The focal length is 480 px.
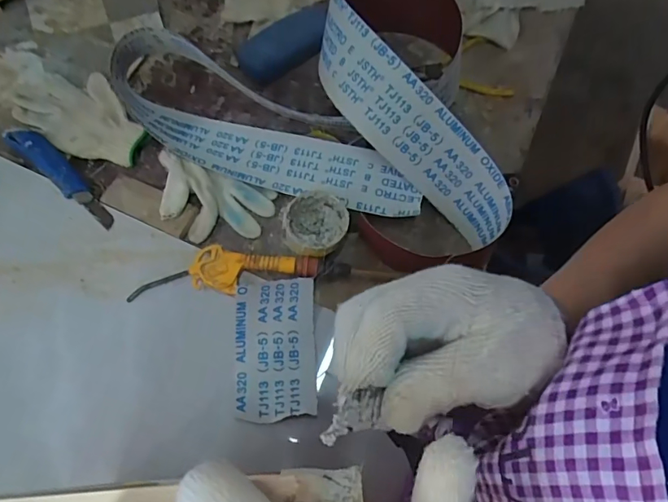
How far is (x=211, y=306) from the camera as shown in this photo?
583 millimetres

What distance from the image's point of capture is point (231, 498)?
156 mm

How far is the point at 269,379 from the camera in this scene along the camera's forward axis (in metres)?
0.56

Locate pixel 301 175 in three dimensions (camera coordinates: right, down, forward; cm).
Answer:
(-4.4, -10.1, 65.0)

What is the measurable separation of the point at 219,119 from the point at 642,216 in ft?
1.80

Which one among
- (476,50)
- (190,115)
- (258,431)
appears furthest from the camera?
(476,50)

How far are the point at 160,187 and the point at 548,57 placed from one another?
0.62 meters

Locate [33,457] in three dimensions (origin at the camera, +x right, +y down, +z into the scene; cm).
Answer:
(-31.8, 21.8, 51.1)

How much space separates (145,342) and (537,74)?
2.249 ft

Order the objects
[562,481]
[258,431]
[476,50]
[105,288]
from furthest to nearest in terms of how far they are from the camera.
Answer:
[476,50], [105,288], [258,431], [562,481]

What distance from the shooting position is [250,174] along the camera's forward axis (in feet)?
2.12

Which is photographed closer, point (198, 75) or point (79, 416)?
point (79, 416)

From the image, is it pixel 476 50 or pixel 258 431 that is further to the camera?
pixel 476 50

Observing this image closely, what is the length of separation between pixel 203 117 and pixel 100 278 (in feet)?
0.87

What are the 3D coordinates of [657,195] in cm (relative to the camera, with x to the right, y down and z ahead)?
(23.9, -4.1, 35.7)

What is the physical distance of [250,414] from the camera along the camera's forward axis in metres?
0.54

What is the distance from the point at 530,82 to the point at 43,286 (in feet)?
2.42

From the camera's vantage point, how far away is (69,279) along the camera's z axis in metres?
0.59

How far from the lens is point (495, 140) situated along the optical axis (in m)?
0.71

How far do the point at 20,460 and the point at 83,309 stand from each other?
0.17 m

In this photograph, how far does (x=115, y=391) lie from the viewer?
0.55m

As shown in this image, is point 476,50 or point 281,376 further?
point 476,50

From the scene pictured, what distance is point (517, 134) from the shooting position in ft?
2.36
